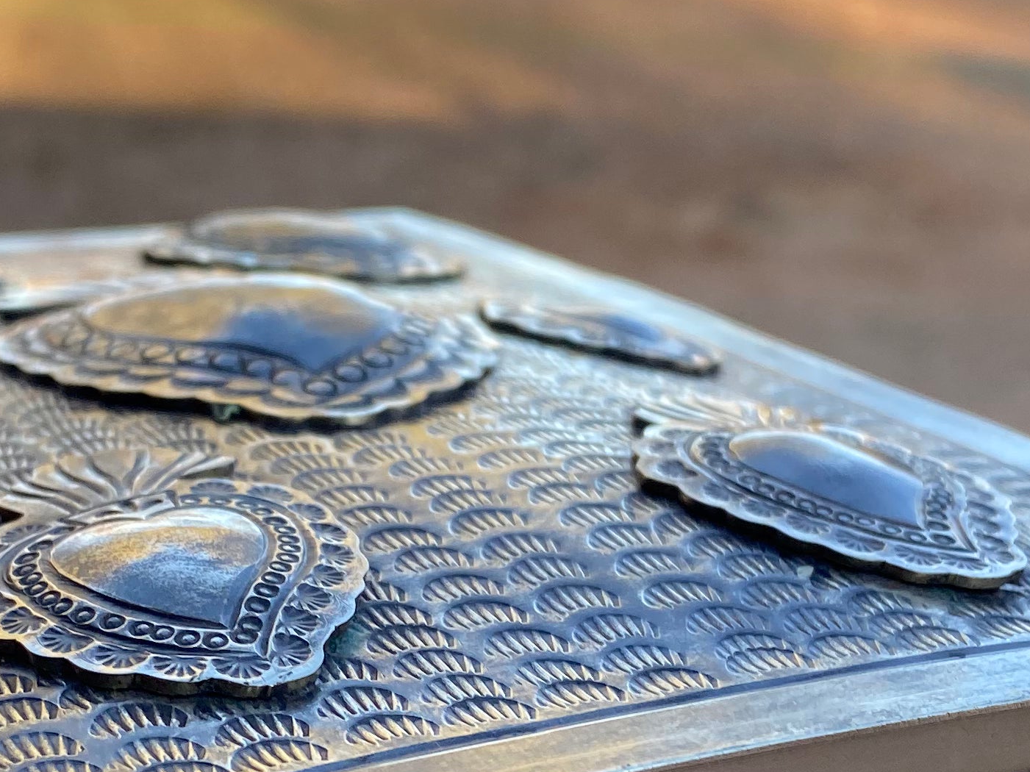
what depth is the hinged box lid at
18.9 cm
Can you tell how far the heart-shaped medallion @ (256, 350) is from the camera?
24.5 cm
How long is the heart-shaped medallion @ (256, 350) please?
5.3 cm
